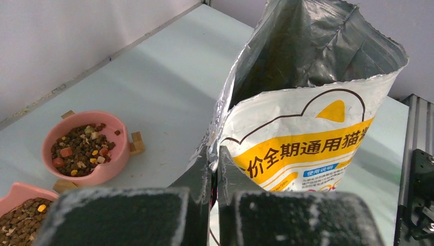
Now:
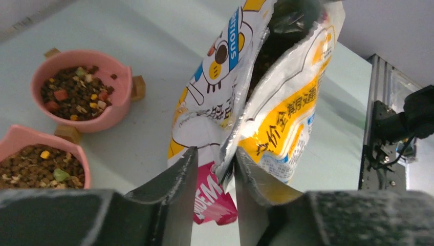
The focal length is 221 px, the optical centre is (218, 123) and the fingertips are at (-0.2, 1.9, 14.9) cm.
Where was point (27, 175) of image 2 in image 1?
[22, 227]
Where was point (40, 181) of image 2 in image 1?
[30, 234]
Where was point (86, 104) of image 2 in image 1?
[86, 160]
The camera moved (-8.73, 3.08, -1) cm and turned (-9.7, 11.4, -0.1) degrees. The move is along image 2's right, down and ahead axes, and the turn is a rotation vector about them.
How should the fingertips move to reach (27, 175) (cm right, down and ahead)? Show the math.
Match in image 1: (22, 227)
Lens distortion: small
With the camera's turn undone = (22, 227) rotated by (9.7, -11.4, 0.1) degrees = (-55, 202)
Parallax in x = -55 - 27 = -82 px
Pixels from centre = -55 - 218 = -273 px
Depth = (focal length * move right - pixels from centre * move ahead) / parallax = (221 * (-8.73) - (-273) * (-1)) / (-82) = (-1929.33 - 273) / (-82) = -2202.33 / (-82) = 26.9 cm
Right of the camera: about -23.6 cm
Down from the camera: about 6.4 cm
From the fingertips = (right, down, depth) - fingertips = (-23.6, 6.4, 26.9) - (-0.2, 1.9, 14.9) = (-23.4, 4.5, 12.0) cm
Would the fingertips close on that exact spot? no
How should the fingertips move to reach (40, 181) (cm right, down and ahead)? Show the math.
Match in image 1: (30, 234)
Lens distortion: small
With the camera's turn undone = (30, 234) rotated by (9.7, -11.4, 0.1) degrees = (-42, 208)
Parallax in x = -42 - 40 = -82 px
Pixels from centre = -42 - 218 = -260 px
Depth = (focal length * move right - pixels from centre * move ahead) / parallax = (221 * (-8.73) - (-260) * (-1)) / (-82) = (-1929.33 - 260) / (-82) = -2189.33 / (-82) = 26.7 cm
Right of the camera: about -21.8 cm
Down from the camera: about 7.1 cm
From the fingertips = (right, down, depth) - fingertips = (-21.8, 7.1, 26.7) - (-0.2, 1.9, 14.9) = (-21.6, 5.2, 11.8) cm
Would the fingertips close on that exact spot? no
